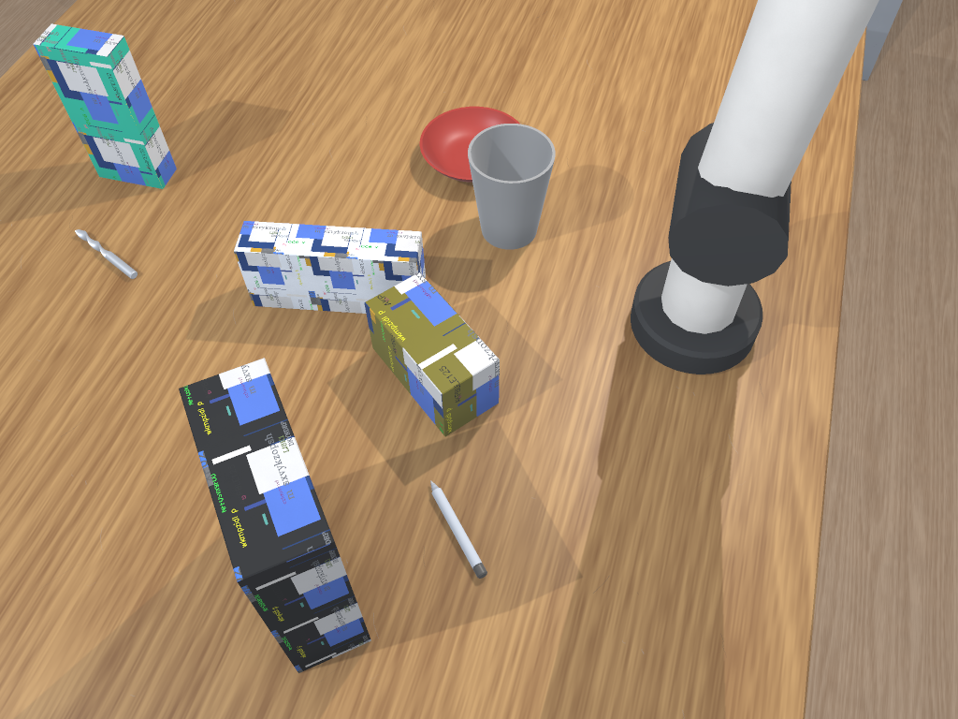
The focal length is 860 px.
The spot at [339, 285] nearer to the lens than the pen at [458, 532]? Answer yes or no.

no

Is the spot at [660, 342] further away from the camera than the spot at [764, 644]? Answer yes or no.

yes

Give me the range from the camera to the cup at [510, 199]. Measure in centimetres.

85.1 cm

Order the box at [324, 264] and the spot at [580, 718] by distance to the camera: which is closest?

the spot at [580, 718]

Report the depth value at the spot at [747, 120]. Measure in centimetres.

61.9 cm

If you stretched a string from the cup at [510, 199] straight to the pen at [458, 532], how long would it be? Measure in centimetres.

33.2 cm

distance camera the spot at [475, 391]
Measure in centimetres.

76.8 cm

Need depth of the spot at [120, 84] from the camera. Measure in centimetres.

86.6 cm

